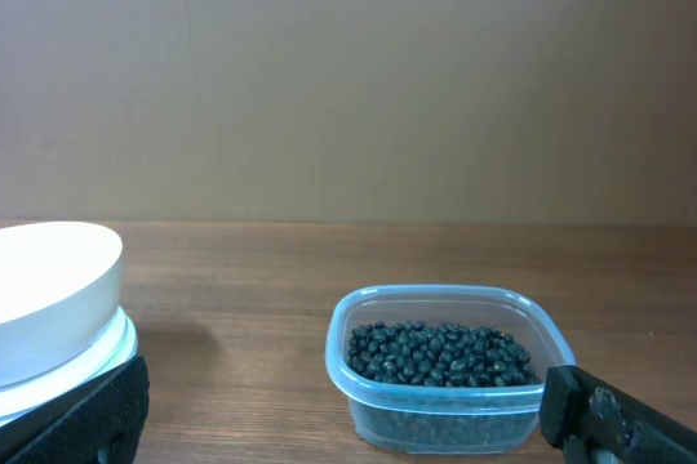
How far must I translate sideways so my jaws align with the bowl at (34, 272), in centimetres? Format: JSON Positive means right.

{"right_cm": -29.5}

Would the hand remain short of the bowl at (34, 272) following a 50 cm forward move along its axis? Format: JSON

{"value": false}

